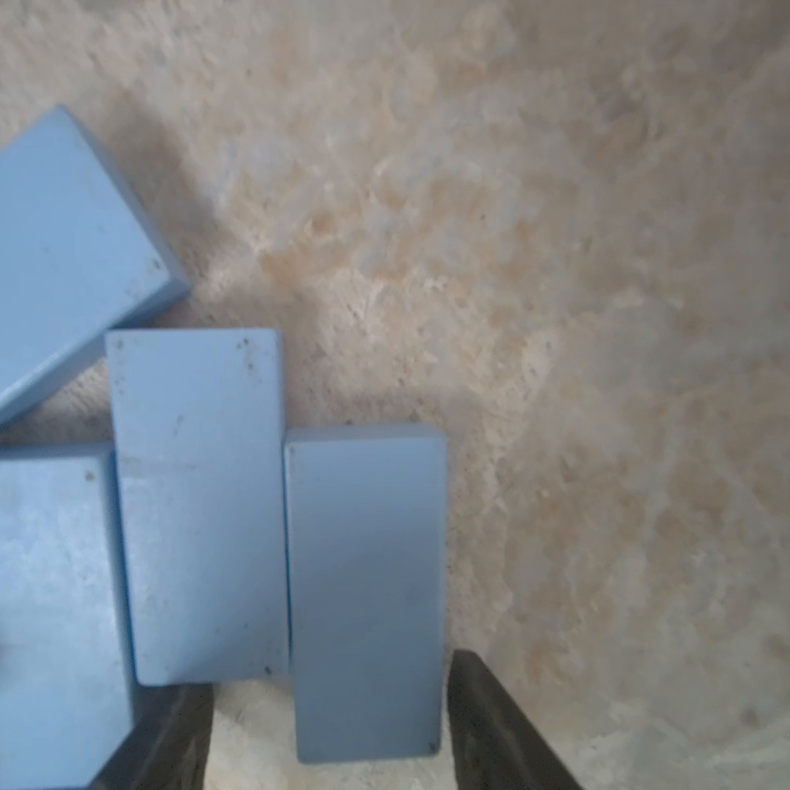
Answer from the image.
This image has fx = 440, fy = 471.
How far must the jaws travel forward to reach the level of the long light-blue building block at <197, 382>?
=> 0.6 cm
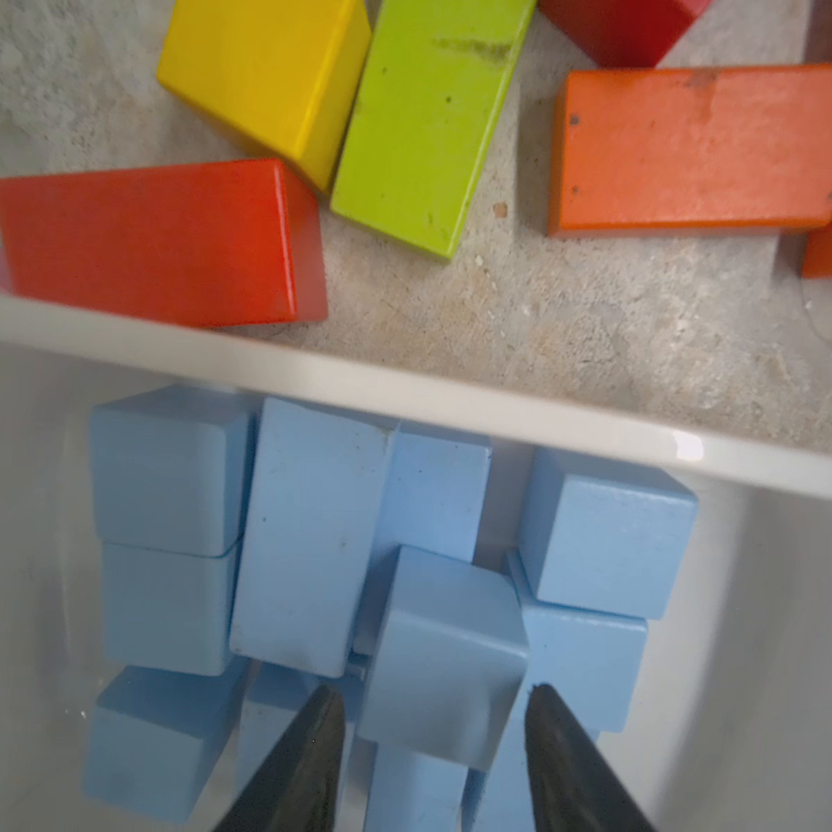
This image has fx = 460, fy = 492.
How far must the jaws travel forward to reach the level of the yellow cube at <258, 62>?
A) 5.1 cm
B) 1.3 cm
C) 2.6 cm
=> A
